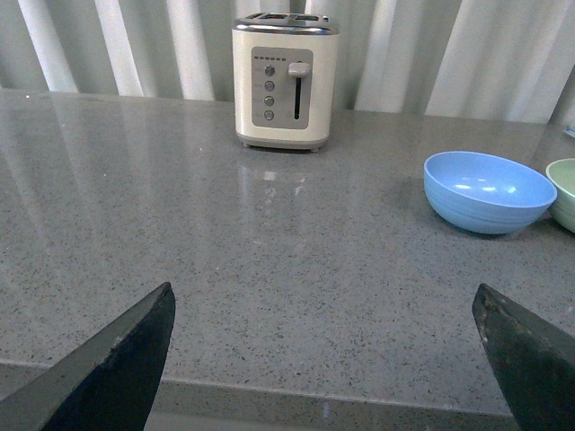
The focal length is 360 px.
**How far must you still advance to be level with the blue bowl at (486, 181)? Answer in mm. No need to be exact.**
about 334 millimetres

**to reach the blue bowl do the jaws go right? Answer yes or no.**
yes

